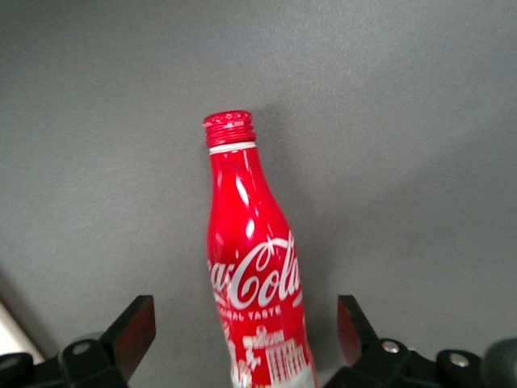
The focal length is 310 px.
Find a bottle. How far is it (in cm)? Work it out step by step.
Position in the image: (250, 242)
Edges: (208, 259), (294, 245)
Size in the image = √((294 − 208)² + (259 − 245)²) = 87 px
Actual size ≈ 4.6 cm
Depth = focal length × actual size / size in the image = 310 × 4.6 / 87 = 16.4 cm
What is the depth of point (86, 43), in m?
0.196
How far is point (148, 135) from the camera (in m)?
0.201
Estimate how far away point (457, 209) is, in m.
0.201
